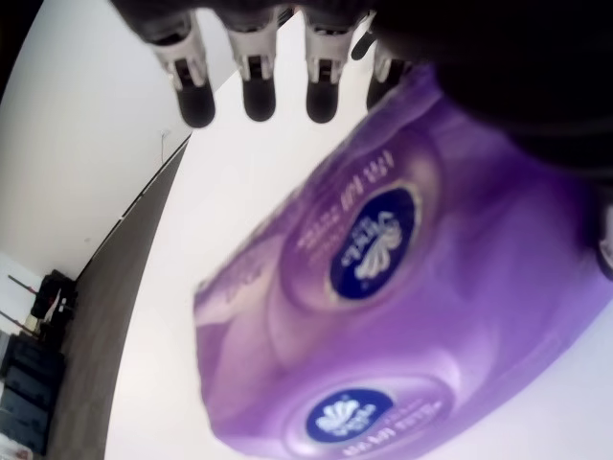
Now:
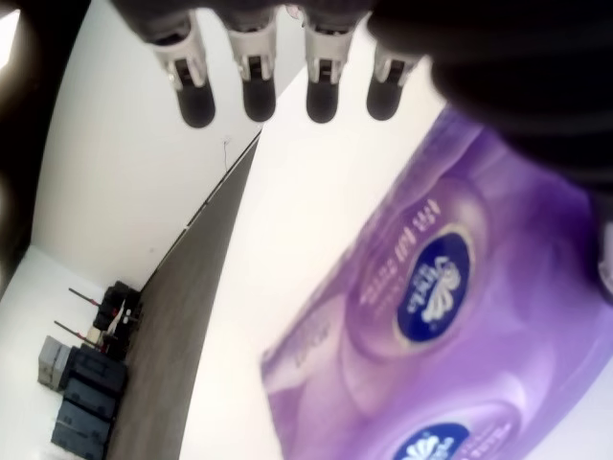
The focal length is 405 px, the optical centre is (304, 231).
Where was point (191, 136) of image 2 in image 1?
[130, 126]
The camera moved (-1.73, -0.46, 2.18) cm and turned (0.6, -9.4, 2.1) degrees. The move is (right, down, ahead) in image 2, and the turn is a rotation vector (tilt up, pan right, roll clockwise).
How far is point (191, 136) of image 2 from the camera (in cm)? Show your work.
In image 1: (130, 126)
Lens distortion: too large to triangulate
Depth by eye ≈ 350.0 cm
